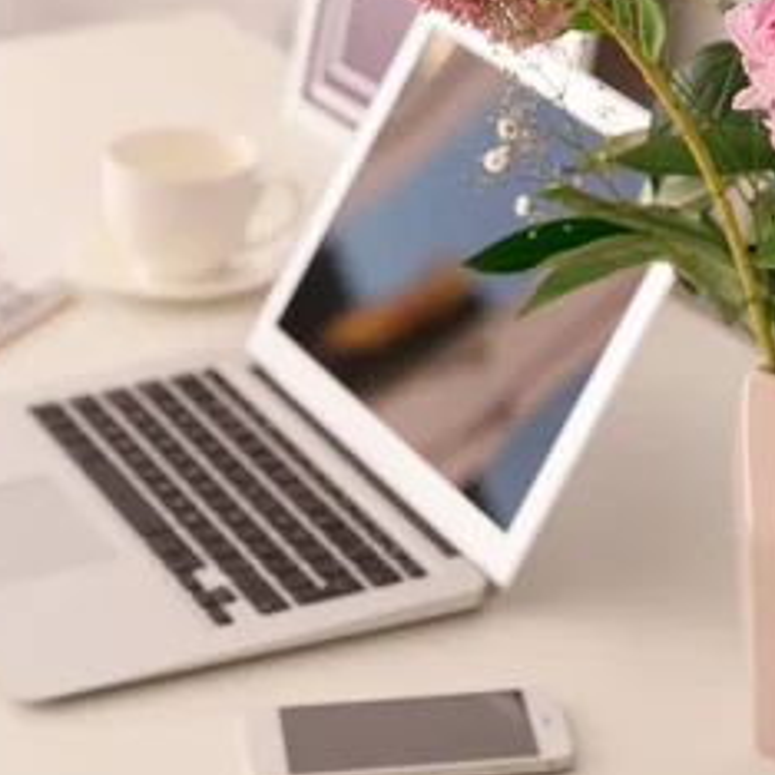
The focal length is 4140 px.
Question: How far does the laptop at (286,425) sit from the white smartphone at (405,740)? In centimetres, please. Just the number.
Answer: 28.8

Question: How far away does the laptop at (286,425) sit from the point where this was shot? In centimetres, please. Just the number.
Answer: 201.8

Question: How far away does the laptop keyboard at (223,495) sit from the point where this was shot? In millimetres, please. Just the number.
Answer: 1952

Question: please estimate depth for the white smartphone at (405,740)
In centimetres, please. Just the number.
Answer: 176.2

